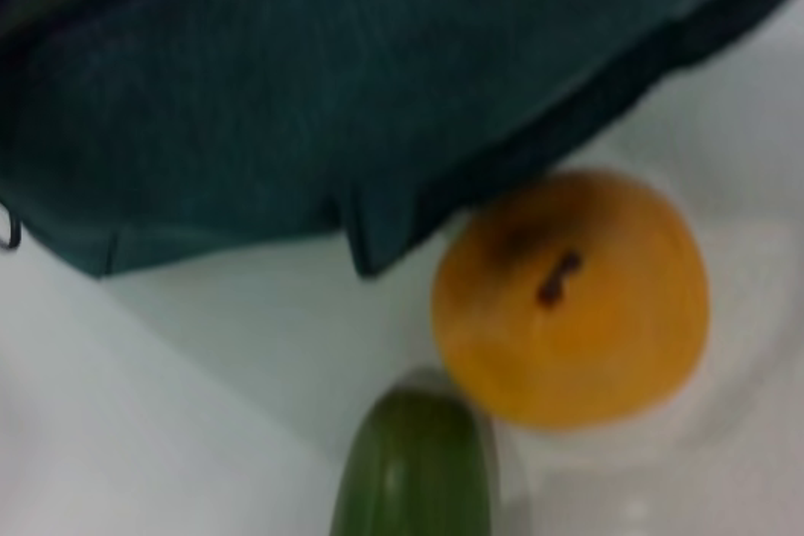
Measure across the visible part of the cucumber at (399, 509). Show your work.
Physical span ≈ 4.5 cm
Edges: (335, 504), (491, 517)
Apparent span = √((491 - 335)² + (517 - 504)²) = 157 px
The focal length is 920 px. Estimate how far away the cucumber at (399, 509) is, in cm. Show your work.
Distance = focal length × physical span / apparent span = 920 × 4.5 / 157 = 26.4 cm
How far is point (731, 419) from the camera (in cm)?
29.9
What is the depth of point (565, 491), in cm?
29.9
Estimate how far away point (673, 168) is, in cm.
31.5
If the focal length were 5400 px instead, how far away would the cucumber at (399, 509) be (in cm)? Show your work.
Distance = focal length × physical span / apparent span = 5400 × 4.5 / 157 = 154.8 cm
